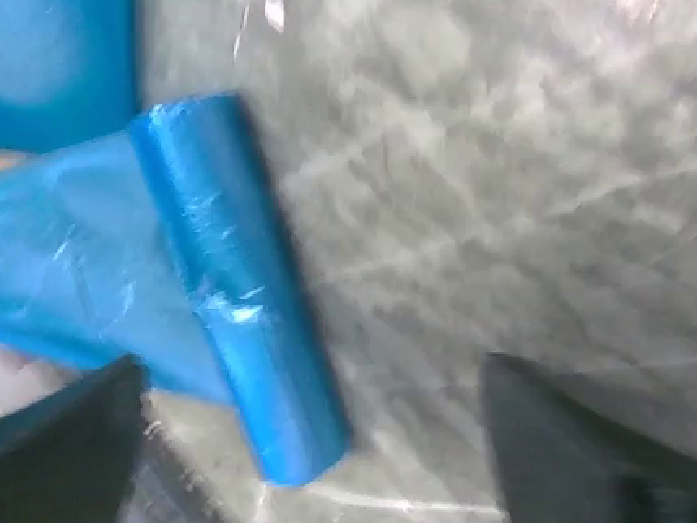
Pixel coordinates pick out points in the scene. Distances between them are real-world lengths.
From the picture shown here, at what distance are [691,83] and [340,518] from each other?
0.20 m

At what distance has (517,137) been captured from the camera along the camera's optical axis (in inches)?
4.78

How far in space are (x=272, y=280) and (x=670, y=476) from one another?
0.394 feet

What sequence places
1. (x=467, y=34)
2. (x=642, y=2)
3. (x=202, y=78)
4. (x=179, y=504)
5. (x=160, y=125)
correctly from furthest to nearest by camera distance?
(x=179, y=504) > (x=202, y=78) > (x=160, y=125) > (x=467, y=34) > (x=642, y=2)

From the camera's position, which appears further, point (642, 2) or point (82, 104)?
point (82, 104)

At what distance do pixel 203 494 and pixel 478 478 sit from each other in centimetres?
20.9

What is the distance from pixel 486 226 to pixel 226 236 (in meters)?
0.07

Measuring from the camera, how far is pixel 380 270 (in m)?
0.16

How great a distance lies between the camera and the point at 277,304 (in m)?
0.18

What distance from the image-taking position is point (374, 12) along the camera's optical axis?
131mm

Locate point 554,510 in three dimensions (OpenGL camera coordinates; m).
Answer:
(0.034, -0.041, -0.102)

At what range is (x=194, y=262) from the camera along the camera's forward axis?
174mm

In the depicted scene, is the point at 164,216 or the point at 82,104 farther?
the point at 82,104

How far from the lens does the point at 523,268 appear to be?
0.13 meters

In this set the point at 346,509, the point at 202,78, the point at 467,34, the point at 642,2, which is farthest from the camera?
the point at 346,509

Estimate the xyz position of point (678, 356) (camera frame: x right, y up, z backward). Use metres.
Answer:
(0.061, -0.018, -0.117)

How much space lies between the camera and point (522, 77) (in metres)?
0.12

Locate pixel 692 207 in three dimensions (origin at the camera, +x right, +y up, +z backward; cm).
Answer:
(5.6, 0.9, -10.5)

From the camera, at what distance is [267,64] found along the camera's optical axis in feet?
0.52

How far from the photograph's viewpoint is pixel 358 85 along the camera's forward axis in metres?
0.14

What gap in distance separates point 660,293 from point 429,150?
0.174 feet

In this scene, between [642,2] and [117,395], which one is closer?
[642,2]

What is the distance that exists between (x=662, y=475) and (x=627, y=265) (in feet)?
0.16
